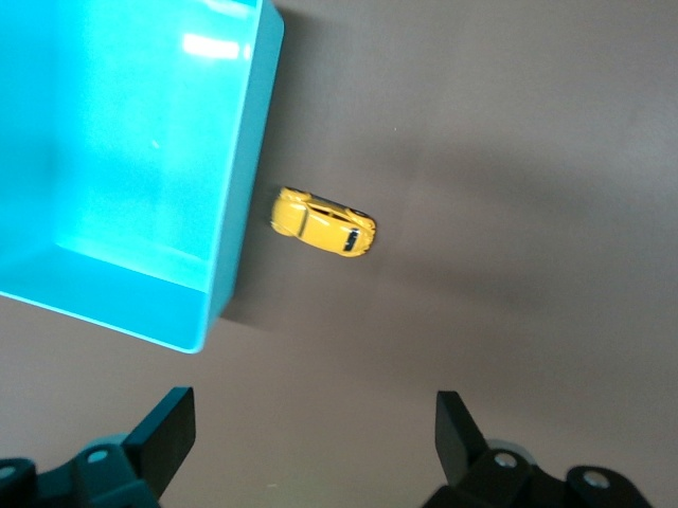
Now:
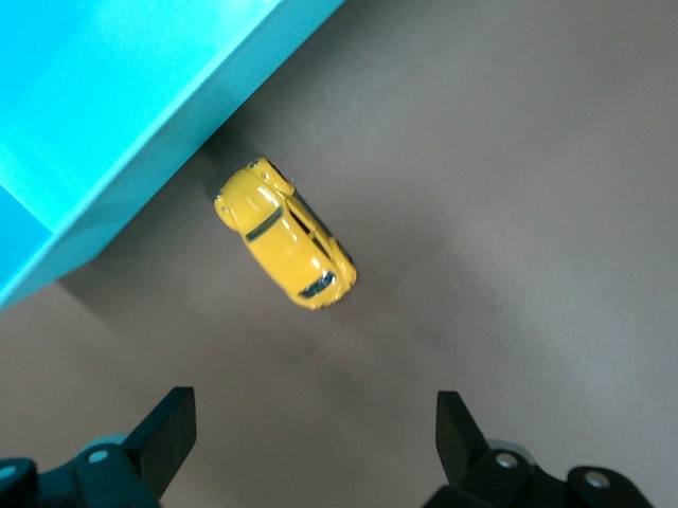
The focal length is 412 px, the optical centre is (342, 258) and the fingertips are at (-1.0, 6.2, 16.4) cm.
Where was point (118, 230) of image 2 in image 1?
[234, 269]
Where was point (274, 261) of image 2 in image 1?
[321, 240]
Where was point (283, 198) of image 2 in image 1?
[305, 203]
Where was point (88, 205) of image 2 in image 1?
[214, 269]
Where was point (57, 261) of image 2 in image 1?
[215, 306]
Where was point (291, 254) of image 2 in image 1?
[327, 231]
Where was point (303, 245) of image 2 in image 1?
[330, 222]
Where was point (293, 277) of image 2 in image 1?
[335, 243]
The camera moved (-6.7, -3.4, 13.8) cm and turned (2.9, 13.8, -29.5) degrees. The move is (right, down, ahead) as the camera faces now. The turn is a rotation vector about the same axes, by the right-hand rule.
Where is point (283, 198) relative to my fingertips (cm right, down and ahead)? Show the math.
In image 1: (305, 203)
Lens distortion: small
Corrected for the turn = (305, 203) rotated by (-2.9, -13.8, 29.5) degrees = (234, 184)
Shift in x = 234 - 283 = -49 px
Pixels from centre = 234 - 342 = -108 px
Depth = (focal length * move right - pixels from centre * move ahead) / shift = (412 * (-6.7) - (-108) * 13.8) / (-49) = (-2760.4 - (-1490.4)) / (-49) = -1270 / (-49) = 25.9 cm
Right of the camera = (x - centre x) * depth / focal length = (283 - 342) * 25.9 / 412 = -3.7 cm
Down from the camera = (y - centre y) * depth / focal length = (198 - 258) * 25.9 / 412 = -3.8 cm
From the fingertips = (right, down, depth) - fingertips = (-3.7, -3.8, 25.9) - (-1.0, 6.2, 16.4) = (-2.7, -10.0, 9.5) cm
If I closed now, would that point be between the fingertips? no
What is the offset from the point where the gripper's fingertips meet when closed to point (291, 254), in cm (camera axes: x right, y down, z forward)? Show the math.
In image 1: (327, 231)
Lens distortion: small
Corrected for the turn = (327, 231) rotated by (-2.9, -13.8, 29.5) degrees = (240, 221)
Shift in x = 240 - 291 = -51 px
Pixels from centre = 240 - 342 = -102 px
Depth = (focal length * move right - pixels from centre * move ahead) / shift = (412 * (-6.7) - (-102) * 13.8) / (-51) = (-2760.4 - (-1407.6)) / (-51) = -1352.8 / (-51) = 26.5 cm
Right of the camera = (x - centre x) * depth / focal length = (291 - 342) * 26.5 / 412 = -3.3 cm
Down from the camera = (y - centre y) * depth / focal length = (254 - 258) * 26.5 / 412 = -0.3 cm
From the fingertips = (right, down, depth) - fingertips = (-3.3, -0.3, 26.5) - (-1.0, 6.2, 16.4) = (-2.3, -6.5, 10.1) cm
If I closed now, would that point be between the fingertips? no
